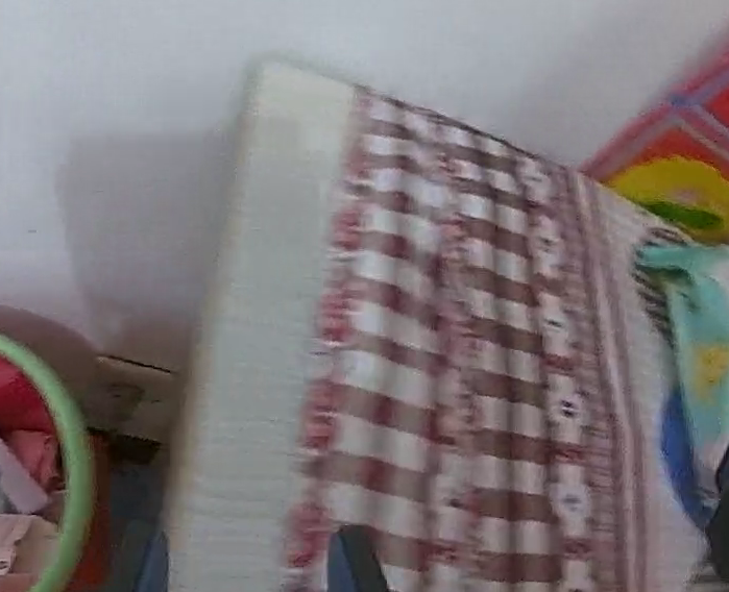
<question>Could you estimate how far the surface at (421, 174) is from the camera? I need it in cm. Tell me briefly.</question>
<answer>The estimated depth of the surface at (421, 174) from the camera is 28.2 cm.</answer>
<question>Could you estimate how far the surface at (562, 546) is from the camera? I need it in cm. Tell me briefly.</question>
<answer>The estimated depth of the surface at (562, 546) from the camera is 23.0 cm.</answer>
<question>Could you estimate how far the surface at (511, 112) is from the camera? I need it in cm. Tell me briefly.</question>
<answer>The estimated depth of the surface at (511, 112) from the camera is 31.9 cm.</answer>
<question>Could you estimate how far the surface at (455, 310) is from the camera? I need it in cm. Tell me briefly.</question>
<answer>The estimated depth of the surface at (455, 310) from the camera is 25.5 cm.</answer>
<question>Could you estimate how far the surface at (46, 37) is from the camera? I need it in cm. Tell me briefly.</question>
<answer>The estimated depth of the surface at (46, 37) from the camera is 27.3 cm.</answer>
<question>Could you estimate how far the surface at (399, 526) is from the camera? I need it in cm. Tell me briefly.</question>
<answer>The estimated depth of the surface at (399, 526) from the camera is 20.4 cm.</answer>
